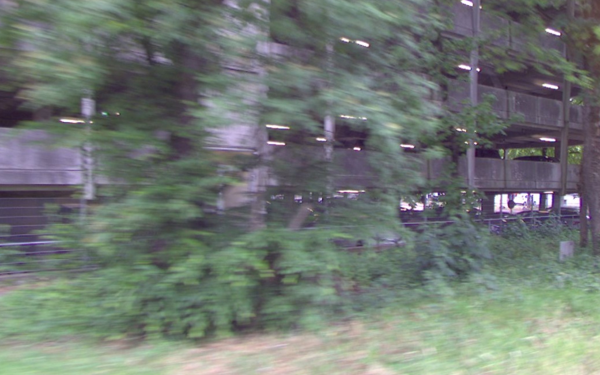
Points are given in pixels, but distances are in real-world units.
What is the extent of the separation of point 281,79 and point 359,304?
17.0 ft

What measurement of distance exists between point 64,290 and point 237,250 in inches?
93.6

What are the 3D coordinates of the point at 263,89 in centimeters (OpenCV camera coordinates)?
(-34, -88, 545)

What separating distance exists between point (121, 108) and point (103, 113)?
1168 millimetres

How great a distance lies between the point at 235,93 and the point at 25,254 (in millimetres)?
3214

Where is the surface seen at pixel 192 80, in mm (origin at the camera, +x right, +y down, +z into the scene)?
(-1072, -1016, 5770)

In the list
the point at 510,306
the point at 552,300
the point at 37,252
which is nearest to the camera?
the point at 37,252

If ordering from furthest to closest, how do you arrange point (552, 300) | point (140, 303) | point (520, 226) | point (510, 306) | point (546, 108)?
point (546, 108)
point (520, 226)
point (552, 300)
point (510, 306)
point (140, 303)

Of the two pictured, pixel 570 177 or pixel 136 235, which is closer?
pixel 136 235

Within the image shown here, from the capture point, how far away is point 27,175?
12.8 metres

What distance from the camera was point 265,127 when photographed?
5.43 meters

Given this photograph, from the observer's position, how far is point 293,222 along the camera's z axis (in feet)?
21.1

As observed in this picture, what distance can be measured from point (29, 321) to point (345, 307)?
4.93 metres

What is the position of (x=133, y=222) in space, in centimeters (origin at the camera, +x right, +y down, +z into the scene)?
(-173, 35, 596)

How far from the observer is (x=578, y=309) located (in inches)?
287

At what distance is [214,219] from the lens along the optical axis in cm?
636

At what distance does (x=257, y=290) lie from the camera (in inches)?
250

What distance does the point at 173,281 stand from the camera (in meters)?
5.80

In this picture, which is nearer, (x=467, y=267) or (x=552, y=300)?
(x=552, y=300)

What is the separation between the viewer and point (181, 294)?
5927 millimetres

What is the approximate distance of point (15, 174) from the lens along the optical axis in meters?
12.7

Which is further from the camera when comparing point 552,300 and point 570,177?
point 570,177

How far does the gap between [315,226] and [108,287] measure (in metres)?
2.60
